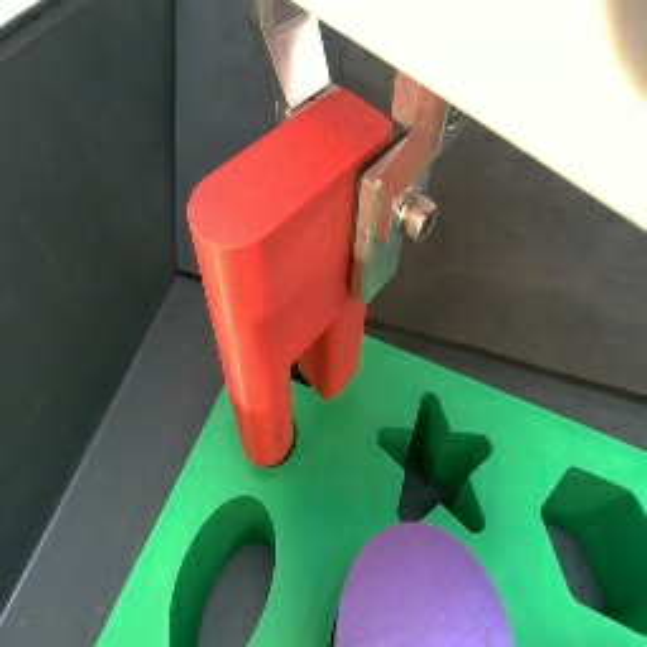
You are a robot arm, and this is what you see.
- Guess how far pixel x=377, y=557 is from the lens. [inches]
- Roughly 5 inches
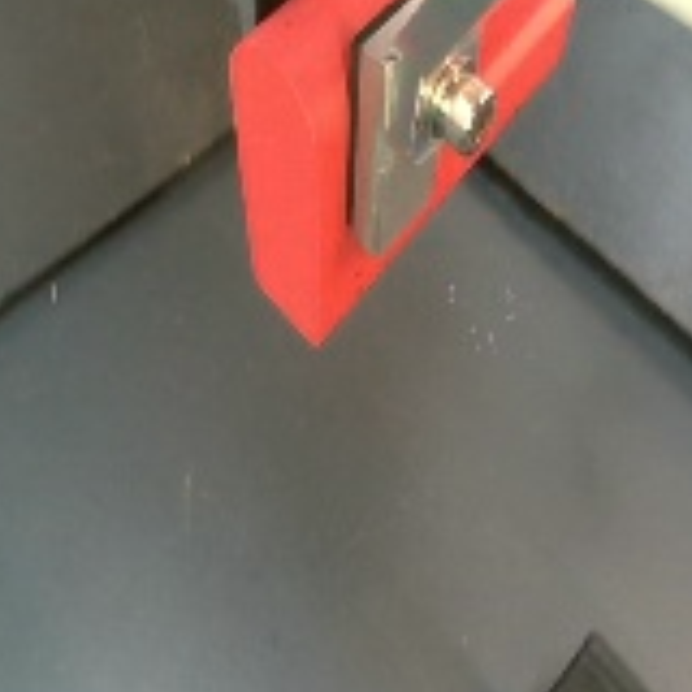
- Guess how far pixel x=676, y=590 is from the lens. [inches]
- Roughly 10 inches
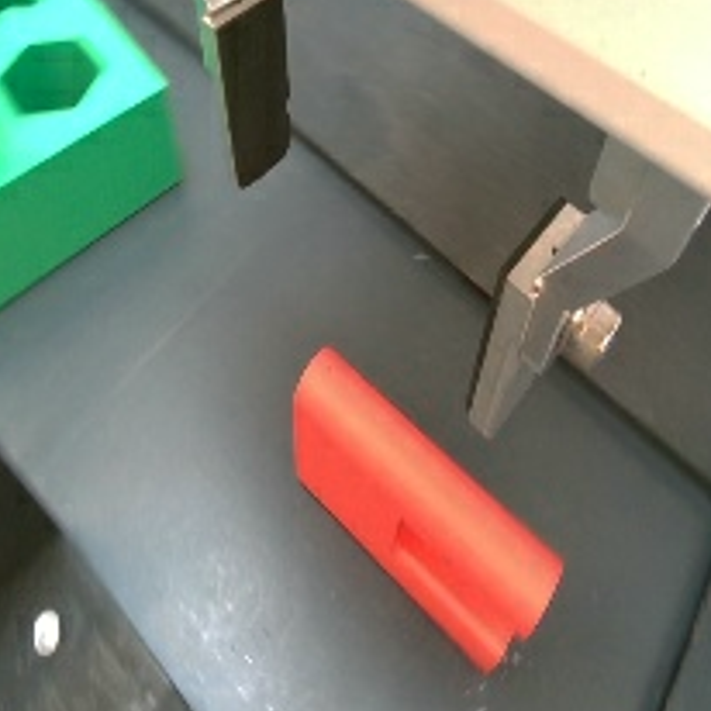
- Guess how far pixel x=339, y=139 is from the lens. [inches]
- Roughly 13 inches
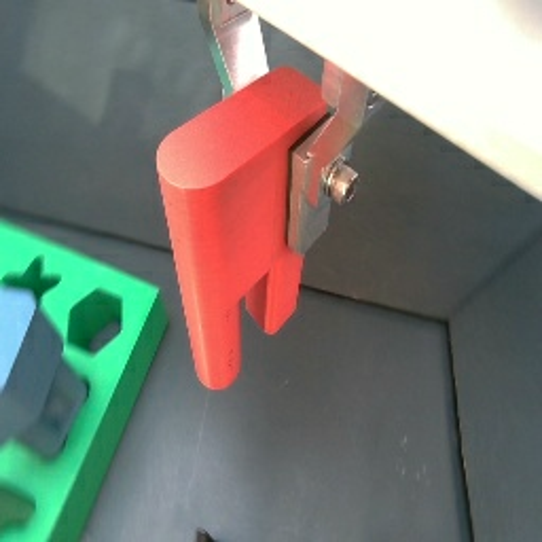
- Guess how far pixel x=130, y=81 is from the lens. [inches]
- Roughly 14 inches
